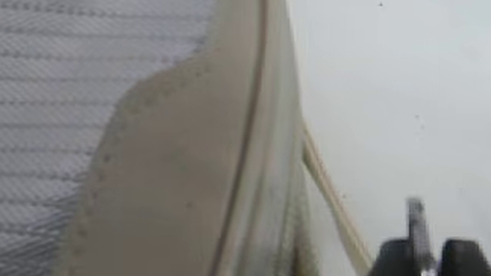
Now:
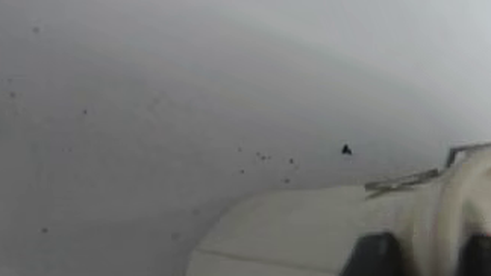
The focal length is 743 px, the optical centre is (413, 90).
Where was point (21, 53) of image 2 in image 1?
out of view
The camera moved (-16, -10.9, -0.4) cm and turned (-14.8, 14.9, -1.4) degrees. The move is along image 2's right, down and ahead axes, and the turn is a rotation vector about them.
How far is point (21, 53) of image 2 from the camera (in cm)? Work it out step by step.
Match in image 1: out of view, so can't triangulate
Depth by eye: about 23.0 cm
